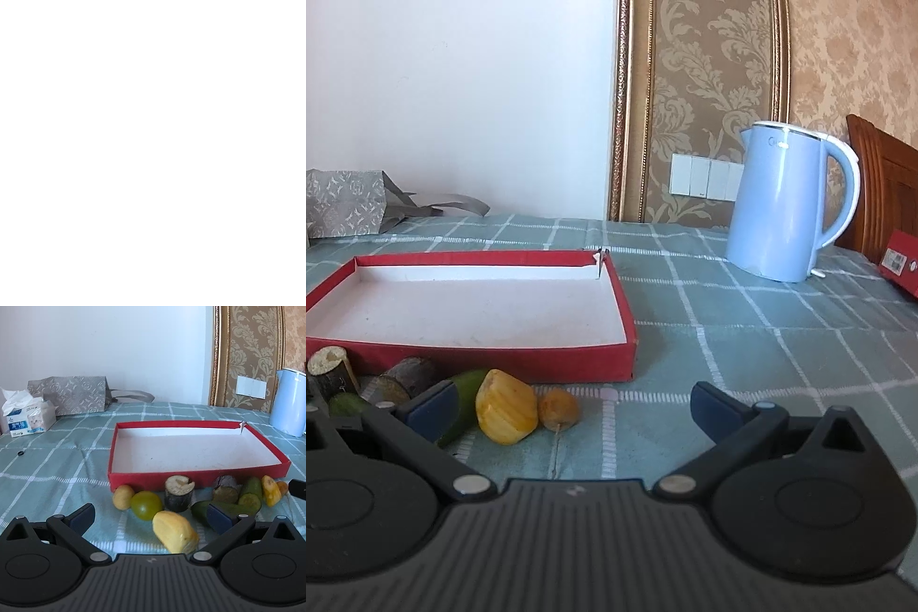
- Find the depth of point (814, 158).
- It's roughly 0.422 m from the lens.
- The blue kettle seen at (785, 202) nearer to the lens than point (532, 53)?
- Yes
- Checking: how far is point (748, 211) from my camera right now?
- That's 0.500 m.
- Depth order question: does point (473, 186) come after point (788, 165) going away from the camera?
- Yes
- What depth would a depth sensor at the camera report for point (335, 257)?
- The camera is 0.429 m from point (335, 257).
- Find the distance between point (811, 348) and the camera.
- The camera is 0.332 m from point (811, 348).
